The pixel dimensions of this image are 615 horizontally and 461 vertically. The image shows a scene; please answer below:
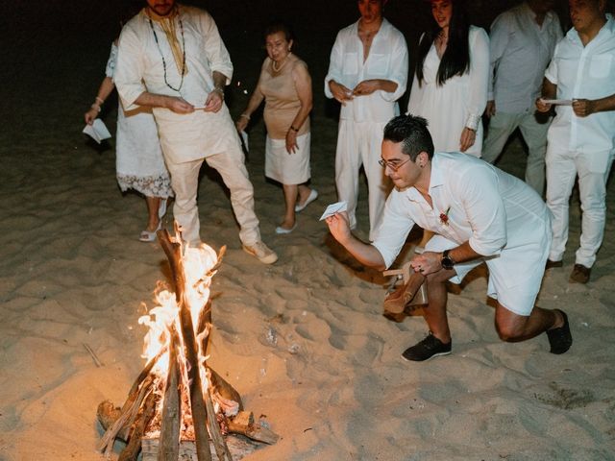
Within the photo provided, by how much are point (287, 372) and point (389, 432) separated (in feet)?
2.88

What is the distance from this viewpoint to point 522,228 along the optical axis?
12.4 ft

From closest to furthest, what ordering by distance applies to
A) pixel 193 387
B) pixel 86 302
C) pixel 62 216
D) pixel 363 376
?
1. pixel 193 387
2. pixel 363 376
3. pixel 86 302
4. pixel 62 216

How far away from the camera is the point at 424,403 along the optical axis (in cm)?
372

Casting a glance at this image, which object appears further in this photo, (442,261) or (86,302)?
(86,302)

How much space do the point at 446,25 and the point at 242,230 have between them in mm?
2424

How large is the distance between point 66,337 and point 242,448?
171 cm

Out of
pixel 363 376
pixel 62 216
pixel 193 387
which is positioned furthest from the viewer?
pixel 62 216

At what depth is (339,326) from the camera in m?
4.54

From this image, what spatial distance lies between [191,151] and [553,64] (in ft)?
9.63

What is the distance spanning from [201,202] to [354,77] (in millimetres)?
2359

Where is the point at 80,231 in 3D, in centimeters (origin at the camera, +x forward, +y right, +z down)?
(591, -222, 1)

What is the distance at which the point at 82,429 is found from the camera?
12.0ft

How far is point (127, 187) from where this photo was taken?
5.66m

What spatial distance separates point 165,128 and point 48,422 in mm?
2330

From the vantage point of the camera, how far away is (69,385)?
3922 mm

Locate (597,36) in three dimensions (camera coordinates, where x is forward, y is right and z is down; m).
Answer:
(4.43, 2.12, -1.42)

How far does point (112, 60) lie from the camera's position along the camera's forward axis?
5277mm

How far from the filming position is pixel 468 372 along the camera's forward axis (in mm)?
4004

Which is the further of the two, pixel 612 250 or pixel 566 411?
pixel 612 250

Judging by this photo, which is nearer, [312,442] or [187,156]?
[312,442]

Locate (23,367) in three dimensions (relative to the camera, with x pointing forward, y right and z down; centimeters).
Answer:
(409, -192, 92)

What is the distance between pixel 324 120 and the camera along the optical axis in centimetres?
920
